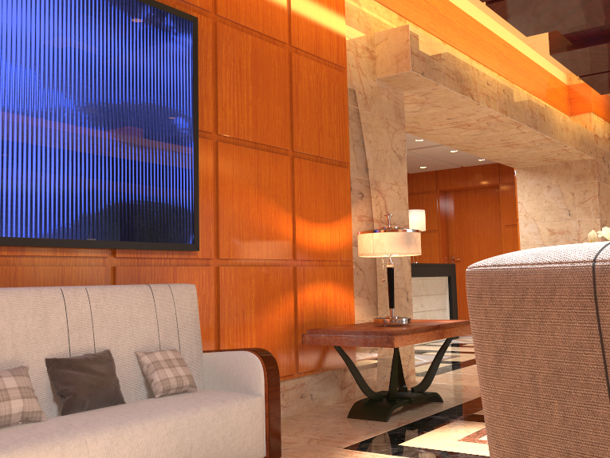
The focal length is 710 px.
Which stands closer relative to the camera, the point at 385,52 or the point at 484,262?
the point at 484,262

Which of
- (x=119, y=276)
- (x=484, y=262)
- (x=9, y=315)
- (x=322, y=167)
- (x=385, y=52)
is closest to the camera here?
(x=484, y=262)

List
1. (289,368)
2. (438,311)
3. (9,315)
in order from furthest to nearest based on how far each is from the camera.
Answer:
(438,311) > (289,368) > (9,315)

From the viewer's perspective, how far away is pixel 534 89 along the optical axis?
32.5ft

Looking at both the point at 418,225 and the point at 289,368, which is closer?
the point at 289,368

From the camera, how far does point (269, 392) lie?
11.9 ft

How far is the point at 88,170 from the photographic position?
3.67m

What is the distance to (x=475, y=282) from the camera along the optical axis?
0.90 meters

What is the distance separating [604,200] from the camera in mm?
11268

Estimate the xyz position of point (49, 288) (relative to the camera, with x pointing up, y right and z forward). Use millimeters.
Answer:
(-268, -1155, 3249)

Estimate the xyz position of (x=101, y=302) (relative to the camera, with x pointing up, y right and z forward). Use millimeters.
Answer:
(-347, -971, 3424)

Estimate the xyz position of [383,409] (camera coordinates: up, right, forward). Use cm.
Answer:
(-121, 53, 477)

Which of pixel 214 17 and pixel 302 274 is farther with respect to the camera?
pixel 302 274

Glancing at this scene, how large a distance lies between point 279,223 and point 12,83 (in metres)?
2.13

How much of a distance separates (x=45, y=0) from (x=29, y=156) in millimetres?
804

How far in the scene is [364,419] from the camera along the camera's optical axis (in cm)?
479

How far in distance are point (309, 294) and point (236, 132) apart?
52.7 inches

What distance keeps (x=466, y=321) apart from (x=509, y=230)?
826cm

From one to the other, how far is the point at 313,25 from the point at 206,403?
3.27 metres

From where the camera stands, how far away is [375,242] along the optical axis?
4866 millimetres

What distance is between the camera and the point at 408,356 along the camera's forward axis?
646 centimetres

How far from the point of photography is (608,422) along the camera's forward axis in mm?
763

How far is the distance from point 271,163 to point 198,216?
89cm
